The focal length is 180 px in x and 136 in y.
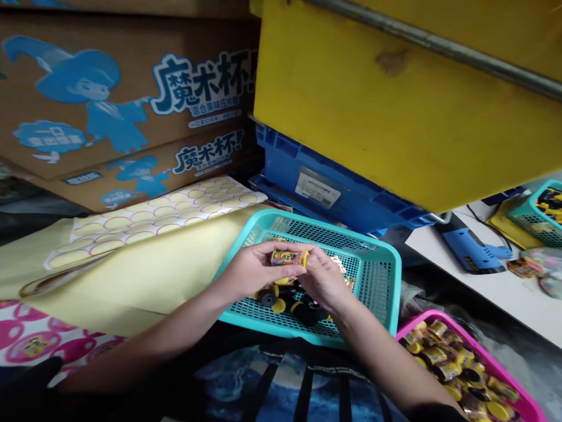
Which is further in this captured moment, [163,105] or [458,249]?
[458,249]

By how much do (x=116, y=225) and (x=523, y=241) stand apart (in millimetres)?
1174

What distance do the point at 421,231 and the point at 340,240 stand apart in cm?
28.1

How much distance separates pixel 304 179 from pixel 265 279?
0.963 ft

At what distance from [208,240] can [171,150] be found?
25.9cm

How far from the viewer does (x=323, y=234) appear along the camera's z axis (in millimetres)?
429

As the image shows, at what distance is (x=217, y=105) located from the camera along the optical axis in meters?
0.36

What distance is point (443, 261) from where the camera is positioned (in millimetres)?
480

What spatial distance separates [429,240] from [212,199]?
62.5 centimetres

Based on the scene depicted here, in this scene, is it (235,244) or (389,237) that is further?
(389,237)

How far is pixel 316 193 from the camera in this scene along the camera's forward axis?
1.432 ft

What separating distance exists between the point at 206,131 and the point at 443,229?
708mm

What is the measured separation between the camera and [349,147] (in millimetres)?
243

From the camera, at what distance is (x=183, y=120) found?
0.34 metres

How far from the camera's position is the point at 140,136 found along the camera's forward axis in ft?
1.03

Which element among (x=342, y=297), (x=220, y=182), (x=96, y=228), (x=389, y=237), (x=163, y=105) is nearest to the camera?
(x=342, y=297)

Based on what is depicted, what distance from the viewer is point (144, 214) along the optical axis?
43.5 cm

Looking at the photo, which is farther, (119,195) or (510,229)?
(510,229)

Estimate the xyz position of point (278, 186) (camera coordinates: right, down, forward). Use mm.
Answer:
(-6, -92, 529)

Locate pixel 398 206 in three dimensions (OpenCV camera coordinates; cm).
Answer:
(19.7, -1.0, 29.5)

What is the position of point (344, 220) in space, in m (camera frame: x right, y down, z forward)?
(0.169, 0.032, 0.475)

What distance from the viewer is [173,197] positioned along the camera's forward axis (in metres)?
0.49

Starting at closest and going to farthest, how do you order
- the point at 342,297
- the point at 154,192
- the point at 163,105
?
1. the point at 342,297
2. the point at 163,105
3. the point at 154,192
